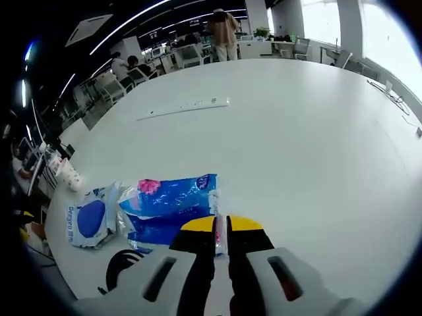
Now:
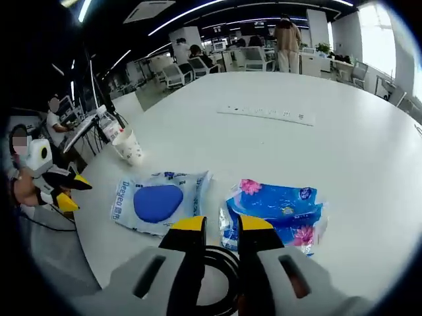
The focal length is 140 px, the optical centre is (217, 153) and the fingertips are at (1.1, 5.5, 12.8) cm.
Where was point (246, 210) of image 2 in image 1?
[142, 211]
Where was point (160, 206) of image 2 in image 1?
[91, 221]
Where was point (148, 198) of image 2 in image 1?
[83, 216]
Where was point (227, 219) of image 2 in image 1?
[126, 222]
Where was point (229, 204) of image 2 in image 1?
[123, 208]
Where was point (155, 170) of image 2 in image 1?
[88, 190]
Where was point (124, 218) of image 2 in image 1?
[76, 239]
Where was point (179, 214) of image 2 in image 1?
[104, 224]
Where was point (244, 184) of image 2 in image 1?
[143, 184]
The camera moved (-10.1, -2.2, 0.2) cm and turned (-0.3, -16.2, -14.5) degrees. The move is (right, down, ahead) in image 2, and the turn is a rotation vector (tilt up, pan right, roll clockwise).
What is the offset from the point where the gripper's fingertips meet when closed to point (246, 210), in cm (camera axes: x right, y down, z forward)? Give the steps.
In image 1: (142, 211)
Lens distortion: too large to triangulate
Estimated depth ≈ 17.1 cm
Right of the camera ≈ 3.9 cm
Down from the camera ≈ 7.6 cm
Offset = (right, down, depth) - fingertips = (3.9, 7.6, 17.1) - (1.1, 5.5, 12.8) = (2.8, 2.1, 4.3) cm
Between the fingers? no
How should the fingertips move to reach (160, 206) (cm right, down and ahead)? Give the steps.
In image 1: (91, 221)
Lens distortion: too large to triangulate
Estimated depth ≈ 20.7 cm
Right of the camera ≈ -9.5 cm
Down from the camera ≈ 8.8 cm
Offset = (right, down, depth) - fingertips = (-9.5, 8.8, 20.7) - (1.1, 5.5, 12.8) = (-10.6, 3.3, 7.9) cm
Between the fingers? no
